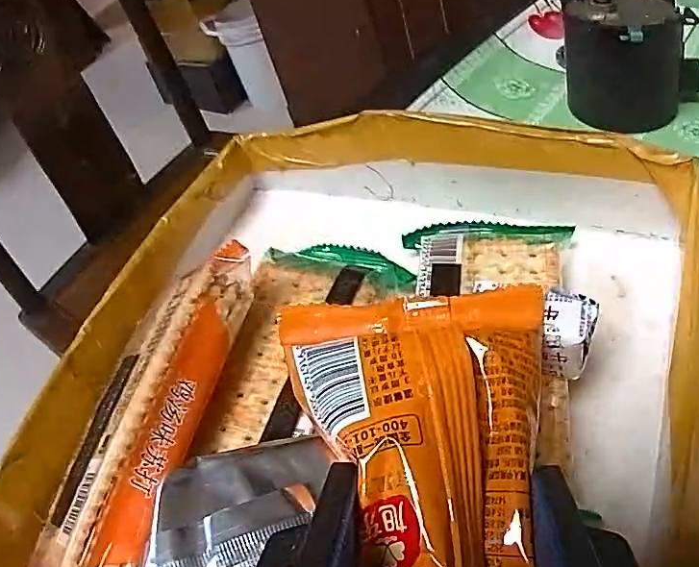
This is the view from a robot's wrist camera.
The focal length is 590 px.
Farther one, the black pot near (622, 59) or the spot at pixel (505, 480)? The black pot near (622, 59)
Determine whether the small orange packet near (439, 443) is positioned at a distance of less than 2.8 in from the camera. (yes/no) No
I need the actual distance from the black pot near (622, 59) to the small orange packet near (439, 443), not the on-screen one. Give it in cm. 20.3 cm
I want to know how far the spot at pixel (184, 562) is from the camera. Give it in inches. 4.8 in
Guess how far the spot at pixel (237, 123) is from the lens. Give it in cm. 201.9 cm
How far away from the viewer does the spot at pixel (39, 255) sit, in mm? 1888 mm
